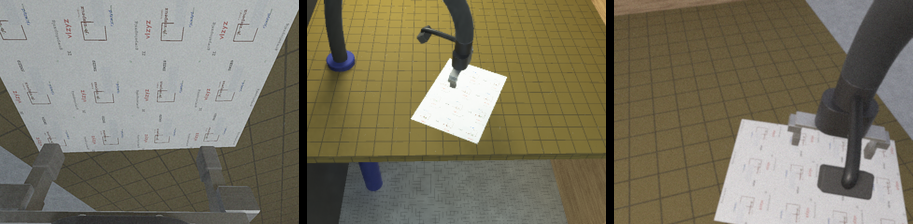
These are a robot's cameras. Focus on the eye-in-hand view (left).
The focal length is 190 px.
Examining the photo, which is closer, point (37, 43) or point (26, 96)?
point (37, 43)

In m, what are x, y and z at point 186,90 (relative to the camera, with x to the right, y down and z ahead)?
(0.045, -0.026, 0.223)

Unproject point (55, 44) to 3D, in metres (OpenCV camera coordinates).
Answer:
(-0.091, -0.065, 0.181)

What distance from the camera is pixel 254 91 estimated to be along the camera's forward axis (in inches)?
9.08

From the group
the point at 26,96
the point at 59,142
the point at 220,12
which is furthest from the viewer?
the point at 59,142

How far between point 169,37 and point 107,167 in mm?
223

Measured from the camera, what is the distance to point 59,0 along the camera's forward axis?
159 mm

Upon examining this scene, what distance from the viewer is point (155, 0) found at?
0.164 metres

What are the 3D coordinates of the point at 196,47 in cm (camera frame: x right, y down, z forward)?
(4.8, -6.6, 19.2)

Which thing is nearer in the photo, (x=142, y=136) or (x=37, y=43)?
(x=37, y=43)

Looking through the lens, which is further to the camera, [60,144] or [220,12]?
[60,144]

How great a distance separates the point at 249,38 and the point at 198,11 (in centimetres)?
6.2

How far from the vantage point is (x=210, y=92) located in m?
0.227

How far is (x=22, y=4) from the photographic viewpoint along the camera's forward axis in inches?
6.27

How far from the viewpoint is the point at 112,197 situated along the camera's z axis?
366 millimetres

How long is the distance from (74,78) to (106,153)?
13.0 centimetres

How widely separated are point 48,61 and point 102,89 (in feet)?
0.196

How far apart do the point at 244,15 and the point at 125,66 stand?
0.411 ft

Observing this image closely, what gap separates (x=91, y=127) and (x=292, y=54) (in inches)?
9.96

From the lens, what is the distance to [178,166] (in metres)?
0.318

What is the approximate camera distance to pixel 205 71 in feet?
0.686

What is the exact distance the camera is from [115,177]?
1.068ft

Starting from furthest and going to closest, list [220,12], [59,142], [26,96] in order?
[59,142], [26,96], [220,12]
